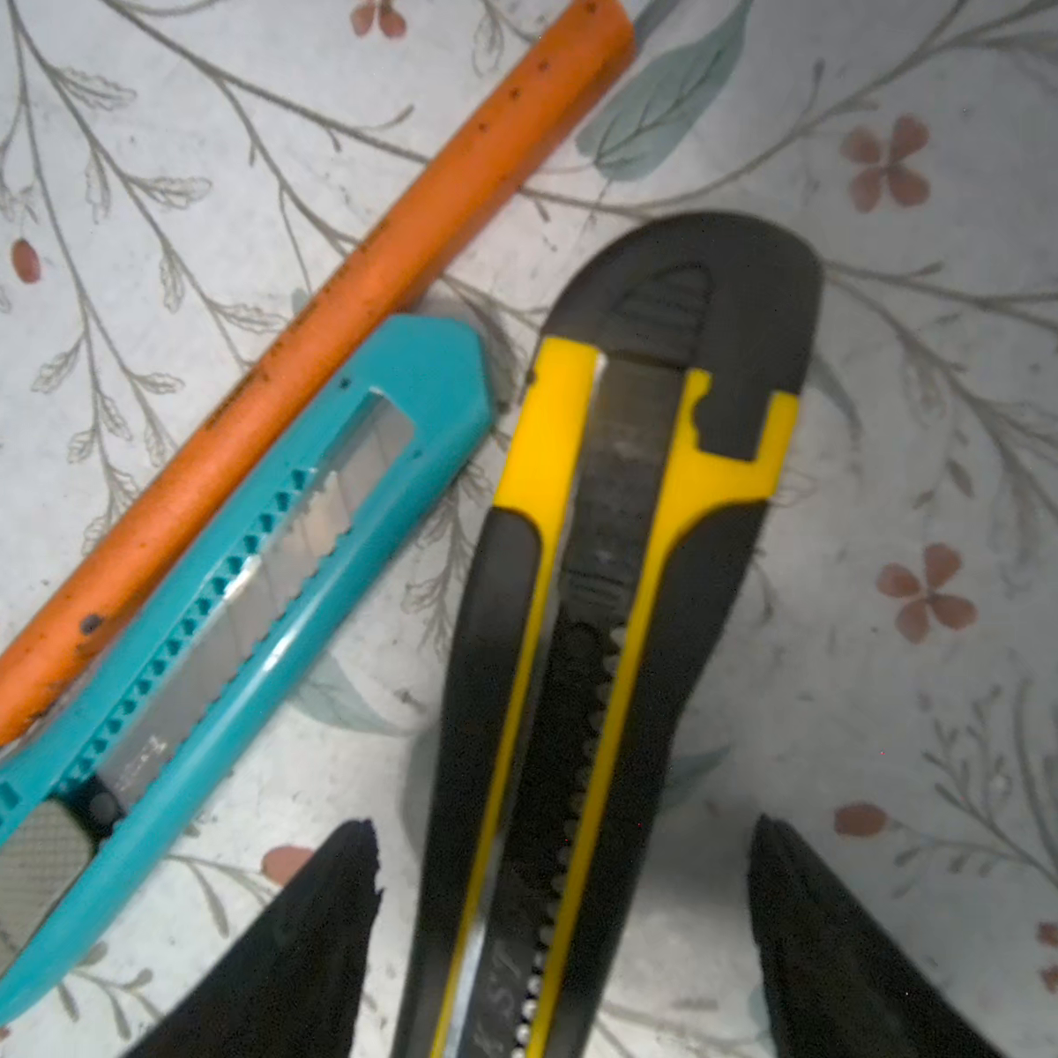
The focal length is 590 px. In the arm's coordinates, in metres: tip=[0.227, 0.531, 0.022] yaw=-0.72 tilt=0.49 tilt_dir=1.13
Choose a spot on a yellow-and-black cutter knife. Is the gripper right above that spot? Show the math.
Yellow-and-black cutter knife: pixel (601, 596)
Spot straight below the gripper: (559, 854)
Offset right in the image ~ 0.008 m
Offset up in the image ~ 0.041 m
Image right, in the arm's axes = (cos(yaw), sin(yaw)) = (cos(-0.72), sin(-0.72)) = (0.752, -0.659)
Image up, in the arm's axes = (-sin(yaw), cos(yaw)) = (0.659, 0.752)
Move = offset right * image right + offset up * image up = 0.008 * (0.752, -0.659) + 0.041 * (0.659, 0.752) = (0.033, 0.026) m
Target = tip + move = (0.227, 0.531) + (0.033, 0.026) = (0.260, 0.557) m
Length of the move = sqrt(0.033**2 + 0.026**2) = 0.042 m
Lined up (within 0.02 m)? 0.042 >= 0.02, so no
